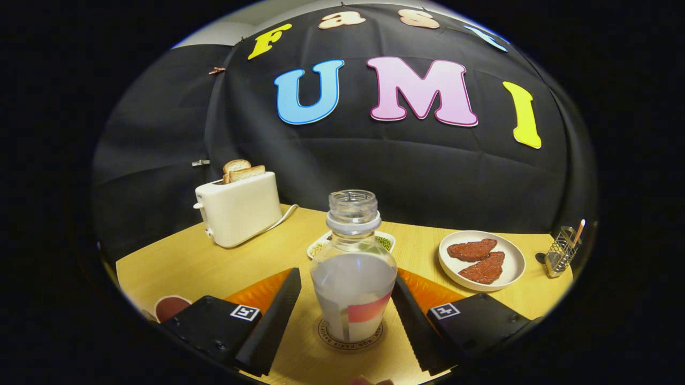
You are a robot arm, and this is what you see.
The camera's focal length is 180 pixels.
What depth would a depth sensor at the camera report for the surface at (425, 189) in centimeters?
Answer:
In this image, the depth of the surface at (425, 189) is roughly 49.3cm.
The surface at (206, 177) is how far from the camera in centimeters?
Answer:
From the lens, the surface at (206, 177) is about 77.4cm away.
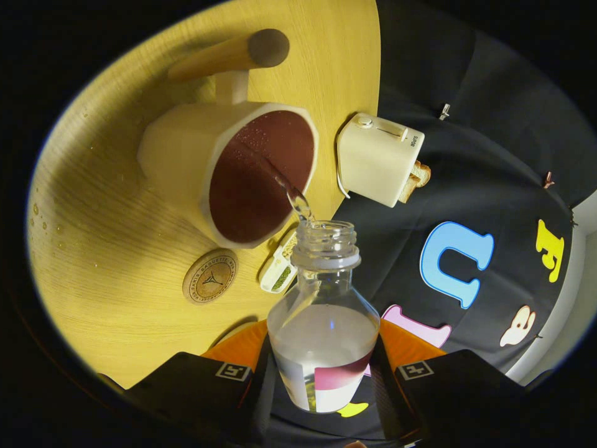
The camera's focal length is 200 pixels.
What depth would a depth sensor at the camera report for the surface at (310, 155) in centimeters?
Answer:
In this image, the depth of the surface at (310, 155) is roughly 11.5cm.
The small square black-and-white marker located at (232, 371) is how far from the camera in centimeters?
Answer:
From the lens, the small square black-and-white marker located at (232, 371) is about 6.2cm away.
